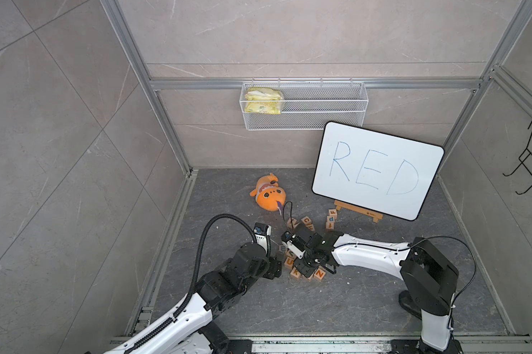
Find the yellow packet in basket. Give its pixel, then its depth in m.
(266, 101), 0.894 m
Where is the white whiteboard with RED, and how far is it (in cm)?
(356, 166), 97.3 cm
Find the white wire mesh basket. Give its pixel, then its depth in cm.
(279, 104), 89.4 cm
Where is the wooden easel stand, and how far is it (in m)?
(376, 216), 1.010 m
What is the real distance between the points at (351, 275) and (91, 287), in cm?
77.1
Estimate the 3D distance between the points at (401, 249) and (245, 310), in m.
0.556
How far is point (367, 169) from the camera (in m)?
0.971
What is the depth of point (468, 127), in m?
1.064
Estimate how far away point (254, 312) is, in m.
0.827
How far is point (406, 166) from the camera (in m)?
0.924
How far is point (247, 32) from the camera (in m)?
0.820
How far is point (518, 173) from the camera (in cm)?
80.4
